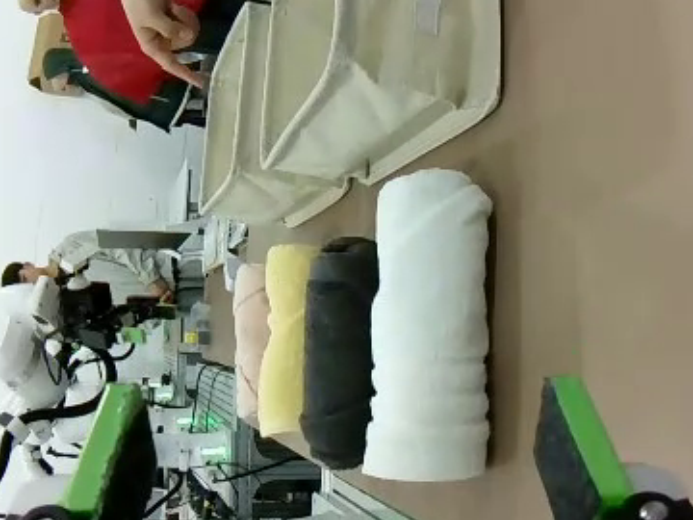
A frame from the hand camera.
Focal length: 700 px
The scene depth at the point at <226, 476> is 2093 mm.
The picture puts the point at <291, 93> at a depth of 719 mm.
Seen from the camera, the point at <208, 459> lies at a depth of 2196 mm.
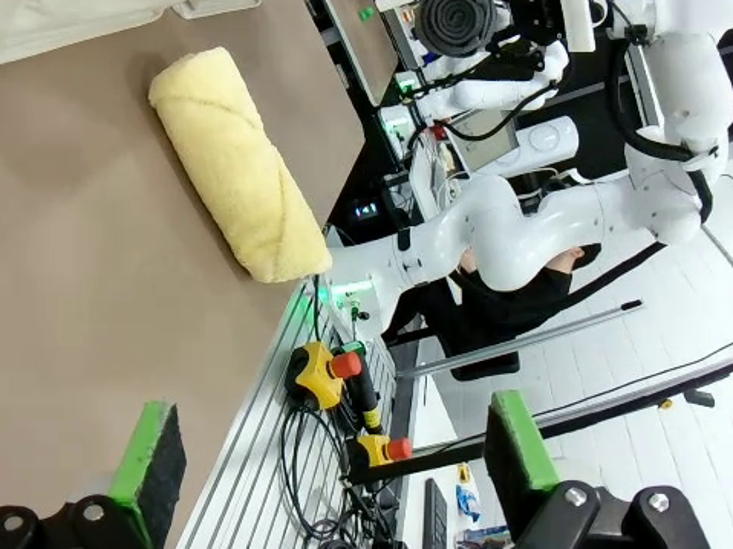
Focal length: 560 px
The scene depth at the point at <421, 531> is 1025 mm.
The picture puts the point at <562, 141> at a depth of 4151 mm.
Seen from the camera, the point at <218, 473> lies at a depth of 597 mm.
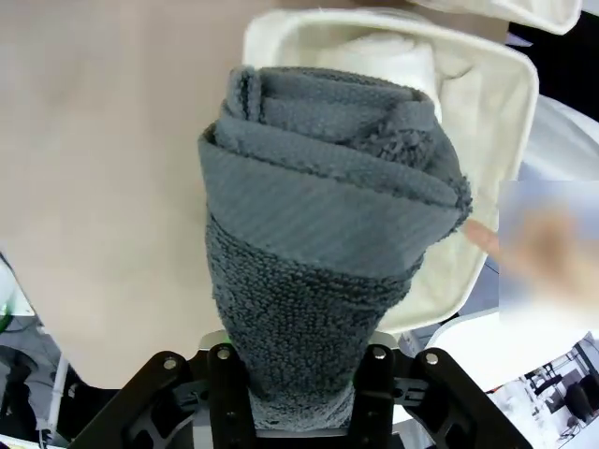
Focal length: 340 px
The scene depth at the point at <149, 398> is 84 mm.
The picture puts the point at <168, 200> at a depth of 323 mm.
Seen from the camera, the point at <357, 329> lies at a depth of 94 mm.
